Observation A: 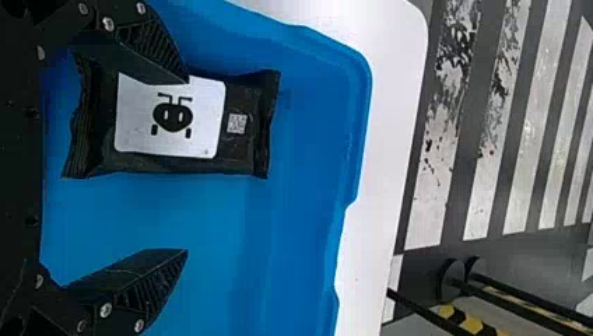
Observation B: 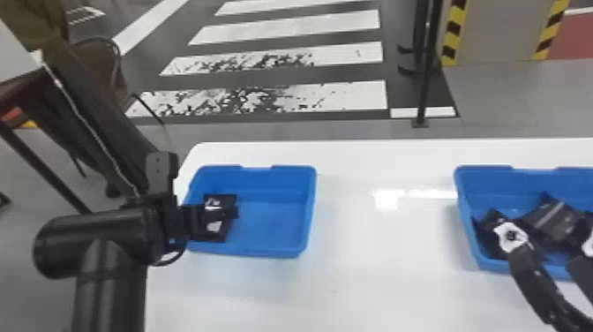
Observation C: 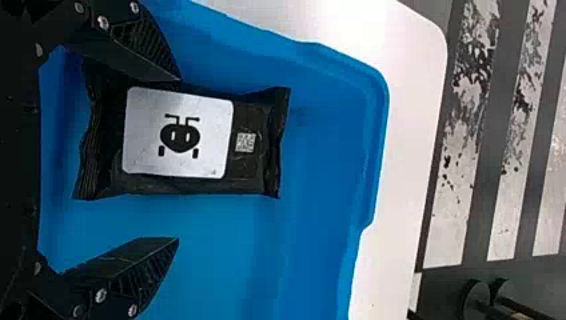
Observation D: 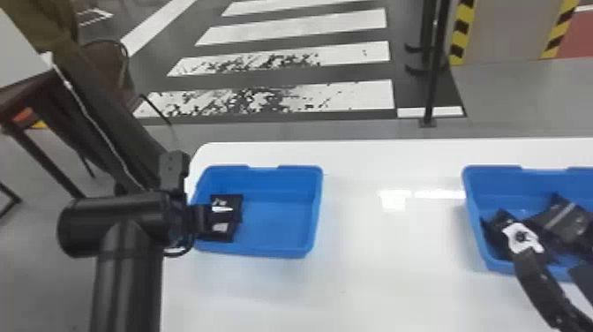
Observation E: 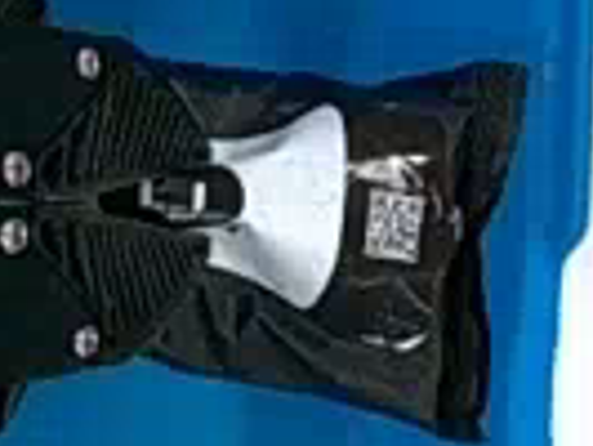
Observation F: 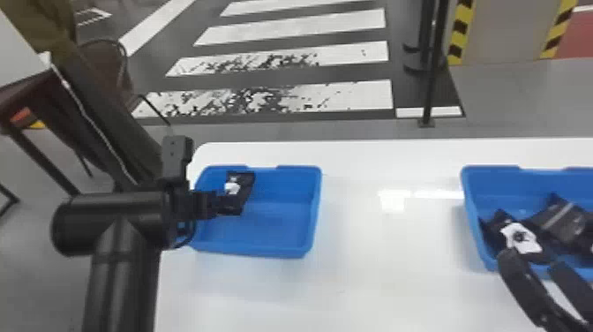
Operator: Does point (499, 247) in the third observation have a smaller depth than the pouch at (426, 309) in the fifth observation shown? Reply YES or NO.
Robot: NO
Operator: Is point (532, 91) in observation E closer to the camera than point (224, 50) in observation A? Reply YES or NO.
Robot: NO
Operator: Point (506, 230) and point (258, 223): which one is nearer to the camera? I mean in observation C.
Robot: point (258, 223)
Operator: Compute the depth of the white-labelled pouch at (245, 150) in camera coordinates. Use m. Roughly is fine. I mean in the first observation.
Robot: roughly 0.2 m
